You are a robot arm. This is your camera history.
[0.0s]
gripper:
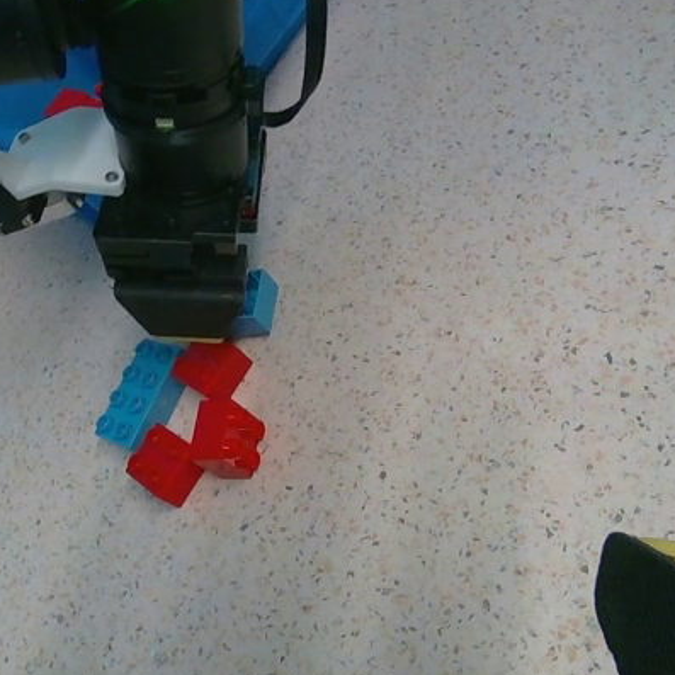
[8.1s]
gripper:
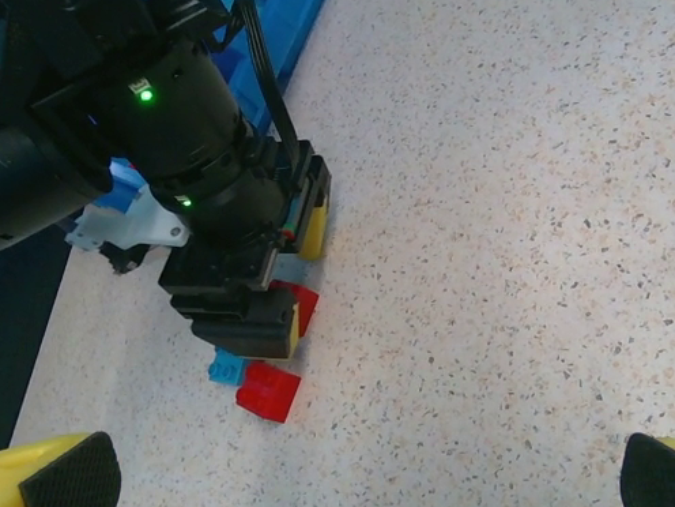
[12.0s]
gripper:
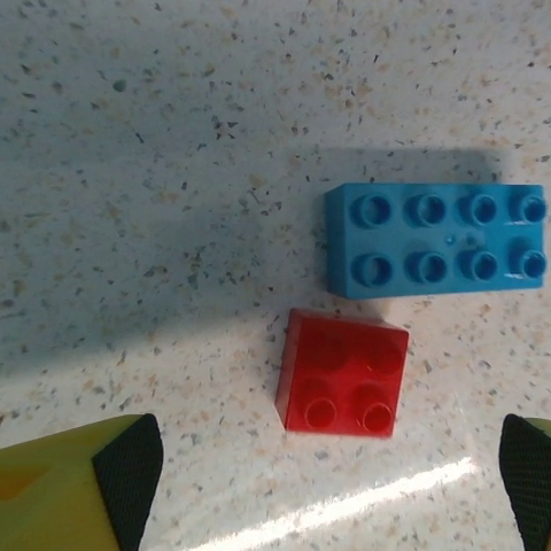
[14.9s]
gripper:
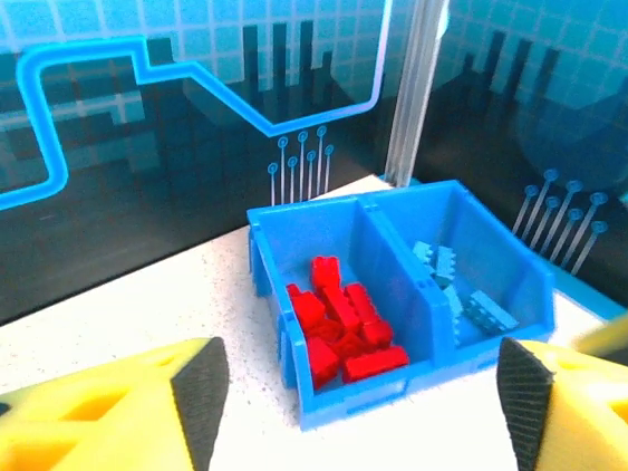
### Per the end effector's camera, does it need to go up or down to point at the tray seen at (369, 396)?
Down

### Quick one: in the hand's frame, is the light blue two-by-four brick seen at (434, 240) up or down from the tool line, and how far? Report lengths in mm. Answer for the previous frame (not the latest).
Up 24 mm

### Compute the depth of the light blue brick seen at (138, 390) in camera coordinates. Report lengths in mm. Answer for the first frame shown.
379 mm

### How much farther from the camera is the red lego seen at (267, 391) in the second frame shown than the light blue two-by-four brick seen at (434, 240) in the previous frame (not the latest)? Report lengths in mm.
213 mm

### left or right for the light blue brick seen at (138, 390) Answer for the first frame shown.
Left

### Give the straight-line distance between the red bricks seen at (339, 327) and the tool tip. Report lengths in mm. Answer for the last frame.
424 mm

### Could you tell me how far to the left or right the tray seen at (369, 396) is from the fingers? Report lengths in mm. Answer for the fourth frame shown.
Right 7 mm

